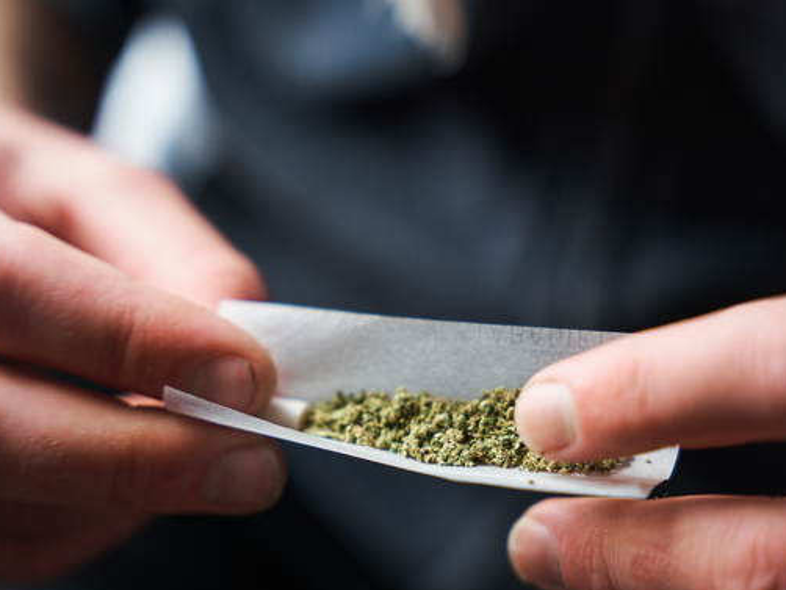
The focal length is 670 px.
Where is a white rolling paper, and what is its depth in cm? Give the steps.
Position in the image: (414, 366)
Edges: (169, 390), (677, 446)
Span in pixels = sqrt((677 - 169)**2 + (446 - 390)**2) = 511 px
Real span ~ 8.5 cm
Distance from the camera = focal length * real span / span in pixels = 670 * 8.5 / 511 = 11.1 cm
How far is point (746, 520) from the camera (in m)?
0.09
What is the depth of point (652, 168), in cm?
15.3
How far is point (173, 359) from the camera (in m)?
0.10
